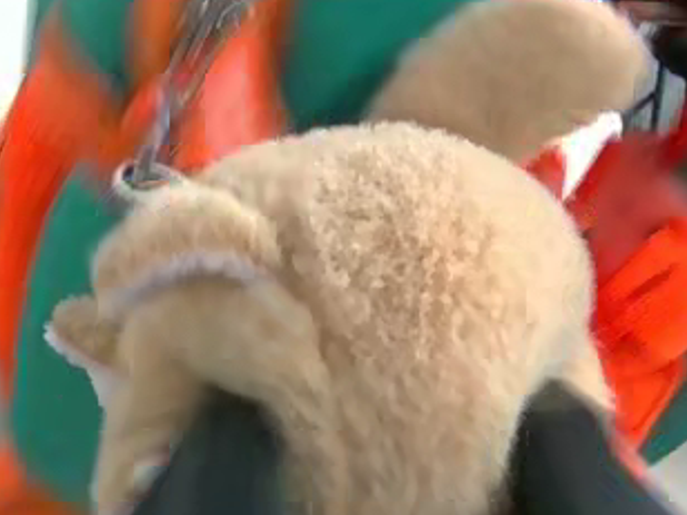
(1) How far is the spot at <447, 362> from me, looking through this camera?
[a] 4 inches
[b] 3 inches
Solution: [b]
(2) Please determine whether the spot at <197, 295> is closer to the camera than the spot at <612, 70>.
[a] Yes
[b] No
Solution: [a]
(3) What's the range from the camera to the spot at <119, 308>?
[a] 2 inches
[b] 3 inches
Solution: [b]
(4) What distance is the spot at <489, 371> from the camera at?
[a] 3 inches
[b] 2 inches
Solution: [a]
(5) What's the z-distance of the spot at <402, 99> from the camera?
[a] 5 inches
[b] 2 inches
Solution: [a]
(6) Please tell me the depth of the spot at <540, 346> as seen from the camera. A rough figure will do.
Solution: 3 inches
